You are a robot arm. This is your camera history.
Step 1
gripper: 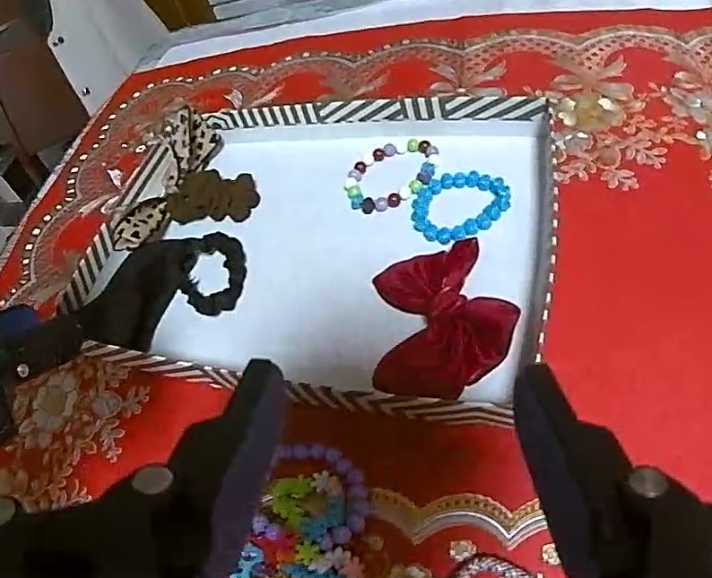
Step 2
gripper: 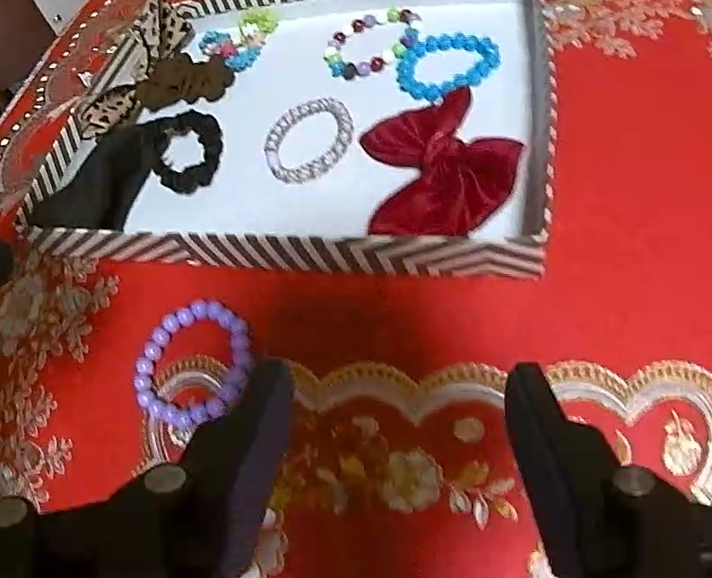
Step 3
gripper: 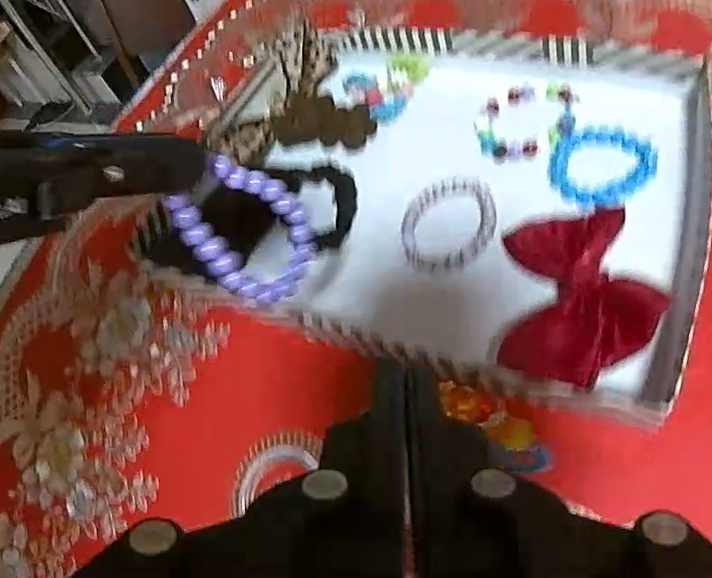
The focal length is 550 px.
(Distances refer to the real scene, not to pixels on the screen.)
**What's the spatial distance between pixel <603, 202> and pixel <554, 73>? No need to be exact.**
0.11 metres

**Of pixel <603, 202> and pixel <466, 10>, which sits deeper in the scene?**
pixel <466, 10>

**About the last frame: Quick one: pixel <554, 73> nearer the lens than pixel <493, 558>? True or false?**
false

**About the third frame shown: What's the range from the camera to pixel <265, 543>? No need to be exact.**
0.07 metres

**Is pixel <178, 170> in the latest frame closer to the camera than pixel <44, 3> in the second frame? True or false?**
true

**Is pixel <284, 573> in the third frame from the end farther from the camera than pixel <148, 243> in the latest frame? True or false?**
false

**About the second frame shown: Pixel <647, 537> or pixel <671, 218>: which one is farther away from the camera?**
pixel <671, 218>

